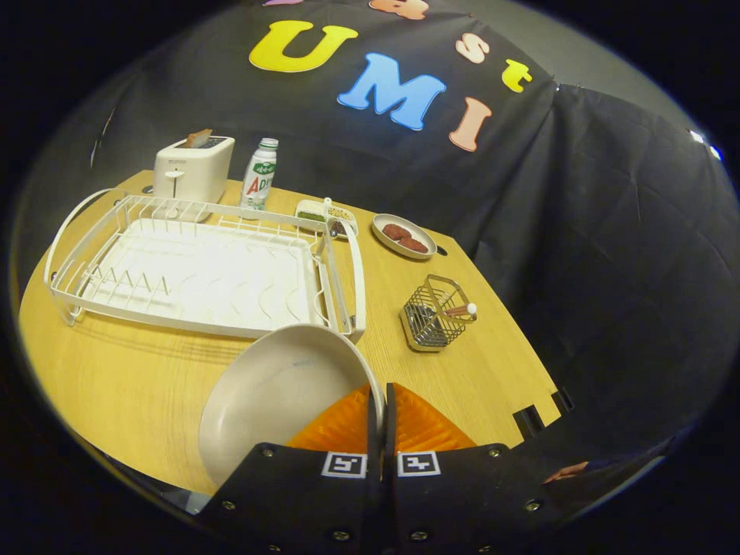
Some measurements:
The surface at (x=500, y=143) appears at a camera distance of 32.8 inches.
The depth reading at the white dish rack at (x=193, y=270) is 12.6 inches.
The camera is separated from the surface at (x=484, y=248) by 44.6 inches.
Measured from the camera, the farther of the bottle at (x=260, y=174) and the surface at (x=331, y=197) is the surface at (x=331, y=197).
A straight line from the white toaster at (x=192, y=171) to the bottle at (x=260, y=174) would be 5.2 inches long.
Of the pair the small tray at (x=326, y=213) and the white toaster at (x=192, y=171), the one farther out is the small tray.
